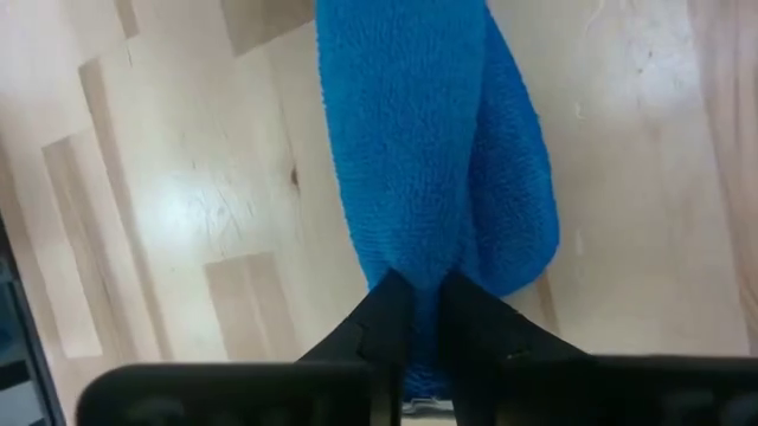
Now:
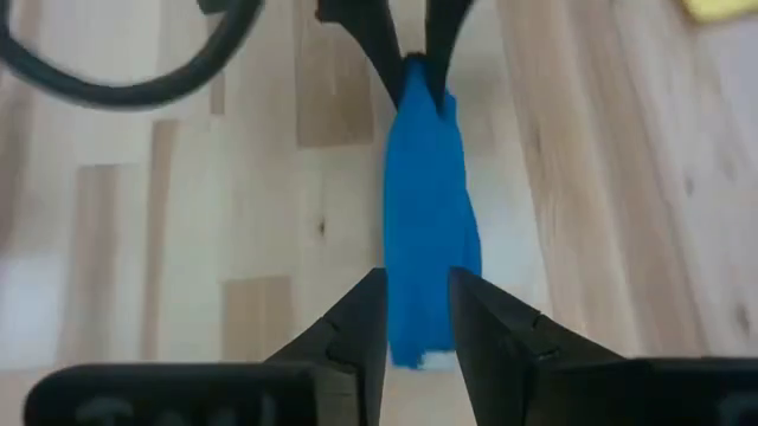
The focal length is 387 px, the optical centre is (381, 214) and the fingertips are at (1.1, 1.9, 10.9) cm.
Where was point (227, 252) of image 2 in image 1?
[199, 227]
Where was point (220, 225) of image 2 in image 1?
[182, 193]
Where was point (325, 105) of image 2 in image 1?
out of view
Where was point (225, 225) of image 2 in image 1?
[187, 192]
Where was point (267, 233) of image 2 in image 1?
[232, 196]
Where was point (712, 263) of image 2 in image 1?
out of view
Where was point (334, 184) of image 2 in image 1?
[294, 101]
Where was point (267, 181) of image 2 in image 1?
[212, 120]
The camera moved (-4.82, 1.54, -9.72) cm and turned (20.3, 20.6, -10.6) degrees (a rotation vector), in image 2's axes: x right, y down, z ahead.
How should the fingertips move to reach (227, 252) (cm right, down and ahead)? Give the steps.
Match in image 1: (199, 227)
Lens distortion: small
Without the rotation = (199, 227) rotated by (-20.3, -20.6, 10.6) degrees = (-57, 335)
Disparity in x = -57 - 227 = -284 px
Pixels from centre = -57 - 381 = -438 px
Depth = (focal length · move right - pixels from centre · move ahead) / disparity = (387 · (-4.82) - (-438) · (-9.72)) / (-284) = (-1865.34 - 4257.36) / (-284) = -6122.7 / (-284) = 21.6 cm
Right of the camera = (x - centre x) · depth / focal length = (227 - 381) · 21.6 / 387 = -8.6 cm
Down from the camera = (y - centre y) · depth / focal length = (252 - 214) · 21.6 / 387 = 2.1 cm
Offset = (right, down, depth) - fingertips = (-8.6, 2.1, 21.6) - (1.1, 1.9, 10.9) = (-9.7, 0.2, 10.7) cm
Between the fingers? no
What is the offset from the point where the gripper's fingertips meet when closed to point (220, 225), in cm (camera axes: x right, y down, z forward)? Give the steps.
Match in image 1: (182, 193)
Lens distortion: small
Without the rotation = (182, 193) rotated by (-20.3, -20.6, 10.6) degrees = (-61, 284)
Disparity in x = -61 - 220 = -281 px
Pixels from centre = -61 - 381 = -442 px
Depth = (focal length · move right - pixels from centre · move ahead) / disparity = (387 · (-4.82) - (-442) · (-9.72)) / (-281) = (-1865.34 - 4296.24) / (-281) = -6161.58 / (-281) = 21.9 cm
Right of the camera = (x - centre x) · depth / focal length = (220 - 381) · 21.9 / 387 = -9.1 cm
Down from the camera = (y - centre y) · depth / focal length = (225 - 214) · 21.9 / 387 = 0.6 cm
Offset = (right, down, depth) - fingertips = (-9.1, 0.6, 21.9) - (1.1, 1.9, 10.9) = (-10.2, -1.3, 11.0) cm
Between the fingers? no
